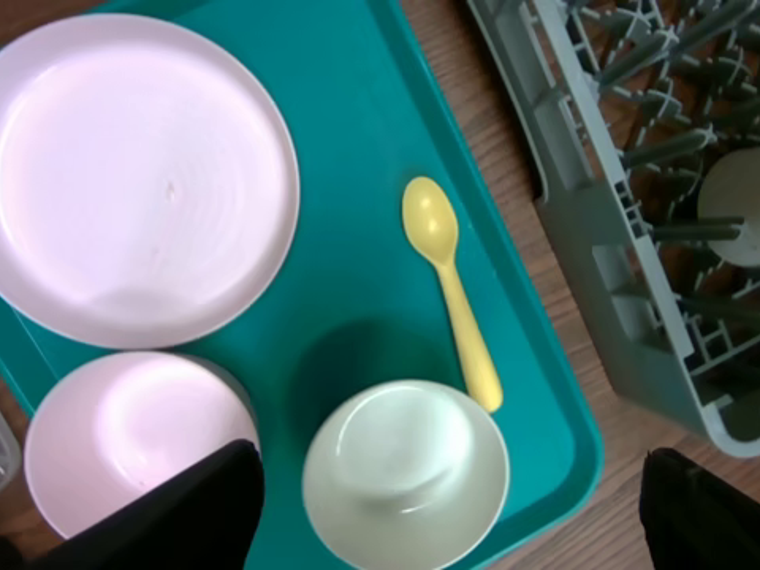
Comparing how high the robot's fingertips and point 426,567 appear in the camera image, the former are higher.
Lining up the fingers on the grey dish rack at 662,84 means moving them 138 mm to the right and 43 mm up.
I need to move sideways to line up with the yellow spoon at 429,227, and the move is 16 mm to the left.
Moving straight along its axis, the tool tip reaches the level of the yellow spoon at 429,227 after 235 mm.
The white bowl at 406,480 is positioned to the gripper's left.
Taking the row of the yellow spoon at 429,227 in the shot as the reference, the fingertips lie below it.
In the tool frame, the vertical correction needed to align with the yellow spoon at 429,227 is 36 mm down.
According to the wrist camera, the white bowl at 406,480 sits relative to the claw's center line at 188 mm down.
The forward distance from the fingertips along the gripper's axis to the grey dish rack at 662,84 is 294 mm.
